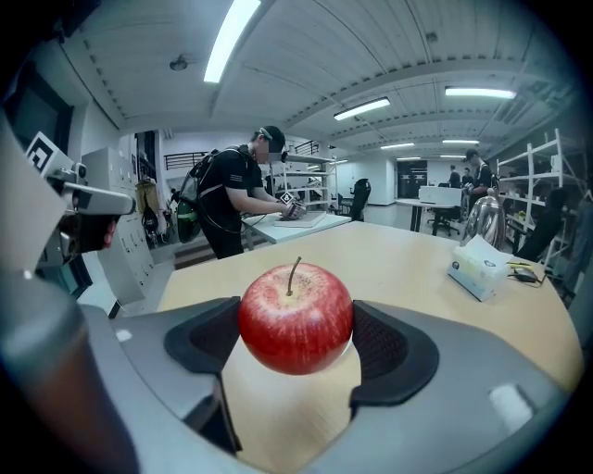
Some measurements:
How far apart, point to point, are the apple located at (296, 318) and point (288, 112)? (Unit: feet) ~12.7 ft
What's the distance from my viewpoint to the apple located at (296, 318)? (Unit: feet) That's 0.2 ft.
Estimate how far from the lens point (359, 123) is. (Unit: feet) Approximately 10.6 ft.
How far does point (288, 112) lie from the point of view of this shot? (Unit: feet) Roughly 8.8 ft.
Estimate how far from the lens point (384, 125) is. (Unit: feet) Depth: 9.7 ft.
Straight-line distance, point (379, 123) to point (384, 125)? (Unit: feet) It's about 0.6 ft.
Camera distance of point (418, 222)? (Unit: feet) 6.6 ft.
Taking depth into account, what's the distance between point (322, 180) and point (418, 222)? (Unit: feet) Somewhere around 10.2 ft.
